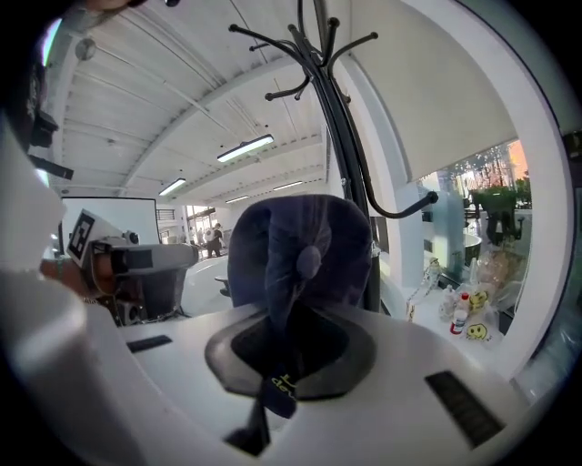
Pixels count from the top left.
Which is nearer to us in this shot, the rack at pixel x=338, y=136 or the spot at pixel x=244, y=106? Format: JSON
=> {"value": "rack at pixel x=338, y=136"}
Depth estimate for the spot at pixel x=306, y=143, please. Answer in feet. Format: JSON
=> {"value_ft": 9.2}
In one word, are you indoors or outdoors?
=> Indoors
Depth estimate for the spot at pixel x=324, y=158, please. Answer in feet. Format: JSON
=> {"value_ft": 11.6}
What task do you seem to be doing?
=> You seem to be handling a dark cap, perhaps to hang it on the coat stand.
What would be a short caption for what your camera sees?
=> Dark cap near a black coat stand
